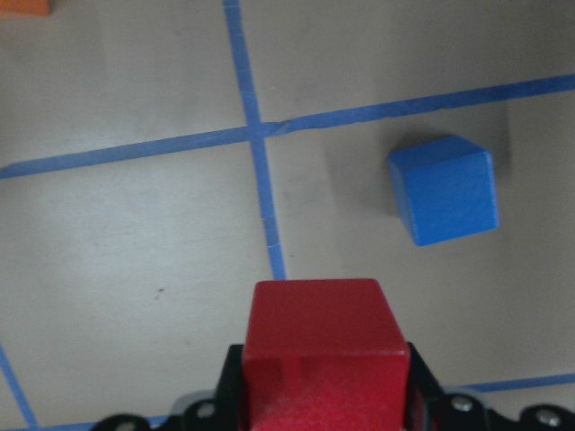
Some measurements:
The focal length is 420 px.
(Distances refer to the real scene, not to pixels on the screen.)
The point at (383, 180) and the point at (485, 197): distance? The 3D distance between the point at (383, 180) and the point at (485, 197) comes to 7.0 cm.
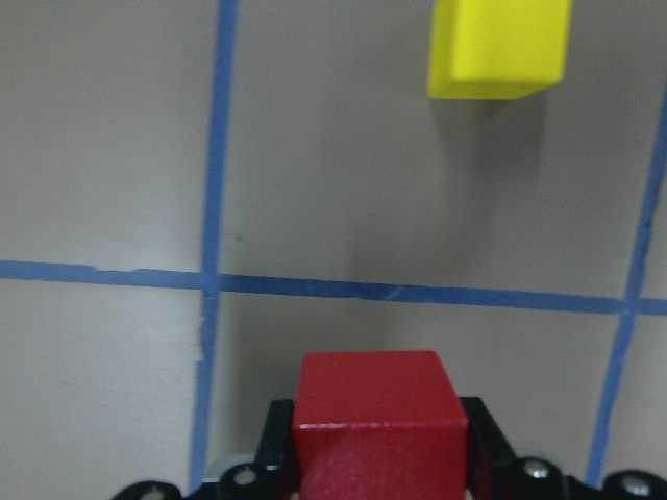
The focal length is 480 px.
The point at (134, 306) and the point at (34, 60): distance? The 3D distance between the point at (134, 306) and the point at (34, 60) comes to 13.9 cm.
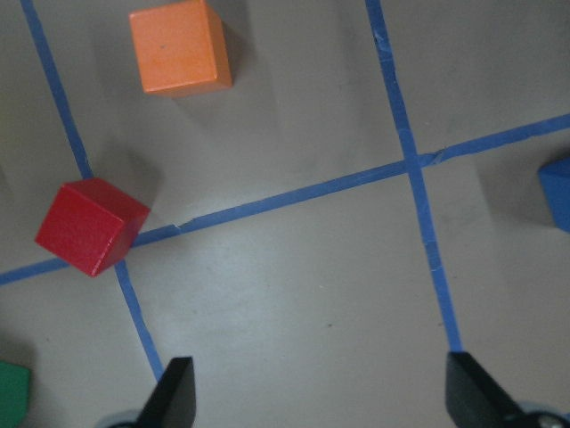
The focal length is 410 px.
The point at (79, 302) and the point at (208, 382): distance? The 3D distance between the point at (79, 302) and the point at (208, 382) comes to 12.8 cm.
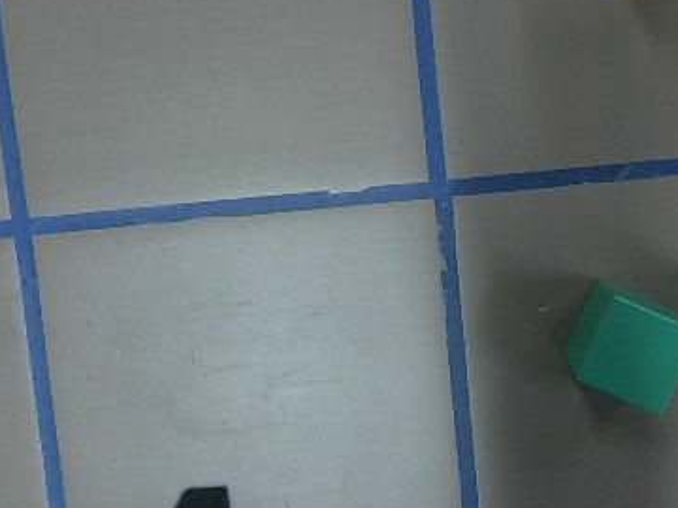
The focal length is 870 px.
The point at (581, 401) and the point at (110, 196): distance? The 3D distance between the point at (581, 401) and the point at (110, 196) comes to 29.3 cm.
